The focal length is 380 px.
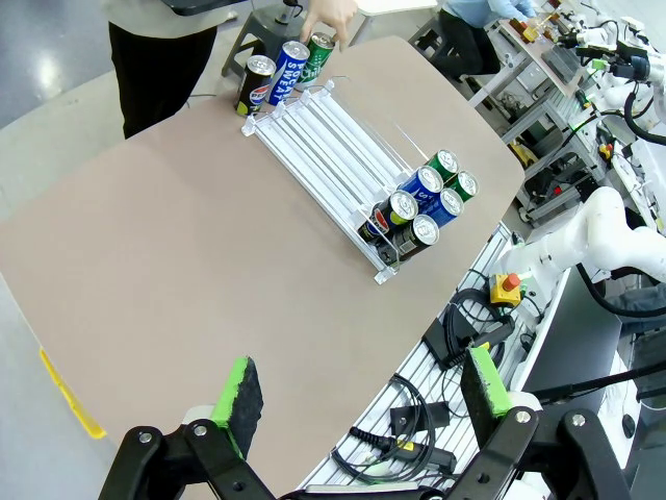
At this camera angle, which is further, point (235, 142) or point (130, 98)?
point (130, 98)

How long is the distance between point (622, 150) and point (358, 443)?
2.481 m

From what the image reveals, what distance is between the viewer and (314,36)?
2.128 ft

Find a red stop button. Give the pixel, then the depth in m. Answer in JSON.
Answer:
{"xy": [505, 286], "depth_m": 0.916}

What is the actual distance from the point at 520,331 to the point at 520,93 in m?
3.135

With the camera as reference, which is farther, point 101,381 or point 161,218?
point 161,218

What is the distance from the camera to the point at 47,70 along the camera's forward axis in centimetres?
139.1

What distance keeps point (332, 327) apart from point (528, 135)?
265.7cm

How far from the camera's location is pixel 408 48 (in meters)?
1.028

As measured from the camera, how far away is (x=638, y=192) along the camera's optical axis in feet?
5.855

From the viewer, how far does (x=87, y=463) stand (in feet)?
3.205

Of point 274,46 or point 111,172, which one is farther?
point 274,46

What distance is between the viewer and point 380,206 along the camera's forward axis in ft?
2.006

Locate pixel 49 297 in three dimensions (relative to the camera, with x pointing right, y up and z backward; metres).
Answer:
(-0.402, -0.061, -0.425)

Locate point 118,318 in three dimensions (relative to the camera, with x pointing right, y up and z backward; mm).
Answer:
(-299, -89, -462)

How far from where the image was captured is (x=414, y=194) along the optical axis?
0.622 meters

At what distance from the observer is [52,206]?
1.525 ft

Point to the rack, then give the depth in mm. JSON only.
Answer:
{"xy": [333, 136], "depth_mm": 735}

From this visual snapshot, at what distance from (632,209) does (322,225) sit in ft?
7.491
